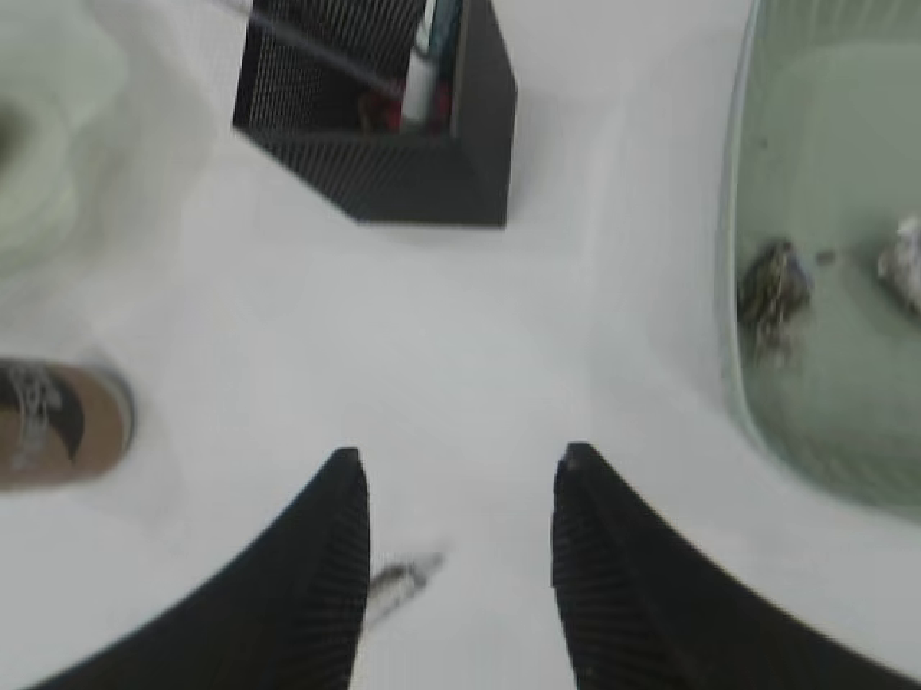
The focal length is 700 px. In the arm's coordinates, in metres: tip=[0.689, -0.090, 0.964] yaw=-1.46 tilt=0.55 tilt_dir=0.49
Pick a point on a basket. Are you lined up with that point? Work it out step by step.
Basket: at (747, 419)
Spot straight below the gripper: (543, 410)
Gap right in the image ~ 0.064 m
Gap up in the image ~ 0.003 m
Image right, in the arm's axes = (cos(yaw), sin(yaw)) = (cos(-1.46), sin(-1.46)) = (0.111, -0.994)
Image up, in the arm's axes = (-sin(yaw), cos(yaw)) = (0.994, 0.111)
Move = gap right * image right + gap up * image up = 0.064 * (0.111, -0.994) + 0.003 * (0.994, 0.111) = (0.010, -0.063) m
Goal = tip + move = (0.689, -0.090) + (0.010, -0.063) = (0.699, -0.153) m
Distance to move = sqrt(0.010**2 + (-0.063)**2) = 0.064 m
Lined up (within 0.02 m)? 0.064 >= 0.02, so no
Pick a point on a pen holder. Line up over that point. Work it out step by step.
Pen holder: at (389, 158)
Spot straight below the gripper: (543, 410)
Gap right in the image ~ -0.043 m
Gap up in the image ~ 0.086 m
Image right, in the arm's axes = (cos(yaw), sin(yaw)) = (cos(-1.46), sin(-1.46)) = (0.111, -0.994)
Image up, in the arm's axes = (-sin(yaw), cos(yaw)) = (0.994, 0.111)
Move = gap right * image right + gap up * image up = -0.043 * (0.111, -0.994) + 0.086 * (0.994, 0.111) = (0.081, 0.052) m
Goal = tip + move = (0.689, -0.090) + (0.081, 0.052) = (0.770, -0.038) m
Distance to move = sqrt(0.081**2 + 0.052**2) = 0.096 m
Lined up already (within 0.02 m)? 0.096 >= 0.02, so no
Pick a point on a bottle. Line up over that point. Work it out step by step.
Bottle: at (58, 421)
Spot straight below the gripper: (543, 410)
Gap right in the image ~ -0.187 m
Gap up in the image ~ -0.002 m
Image right, in the arm's axes = (cos(yaw), sin(yaw)) = (cos(-1.46), sin(-1.46)) = (0.111, -0.994)
Image up, in the arm's axes = (-sin(yaw), cos(yaw)) = (0.994, 0.111)
Move = gap right * image right + gap up * image up = -0.187 * (0.111, -0.994) + (-0.002) * (0.994, 0.111) = (-0.023, 0.186) m
Goal = tip + move = (0.689, -0.090) + (-0.023, 0.186) = (0.666, 0.096) m
Distance to move = sqrt((-0.023)**2 + 0.186**2) = 0.187 m
Lined up already (within 0.02 m)? 0.187 >= 0.02, so no
